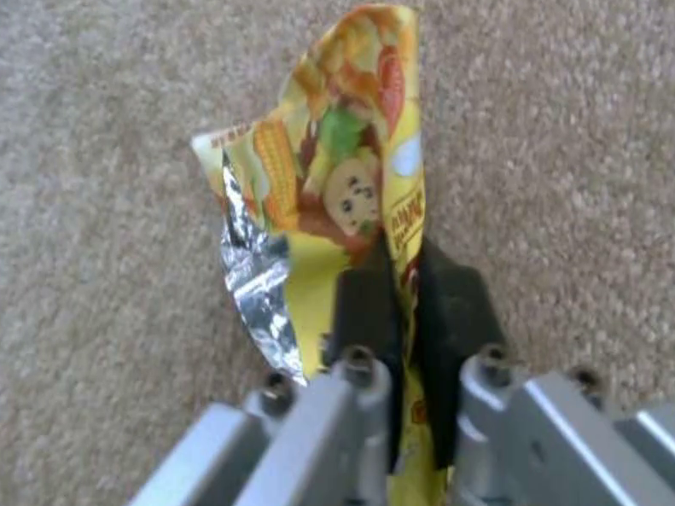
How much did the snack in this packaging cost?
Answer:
Can't tell from the photo.
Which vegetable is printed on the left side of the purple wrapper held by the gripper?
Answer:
The wrapper is mostly yellow, not purple, and it shows an ear of corn there.
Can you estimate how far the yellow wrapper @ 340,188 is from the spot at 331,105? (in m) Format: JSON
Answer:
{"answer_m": 0.020}
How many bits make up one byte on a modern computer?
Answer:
Eight bits
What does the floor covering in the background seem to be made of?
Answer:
It seems to be made of short-pile carpet fibres.
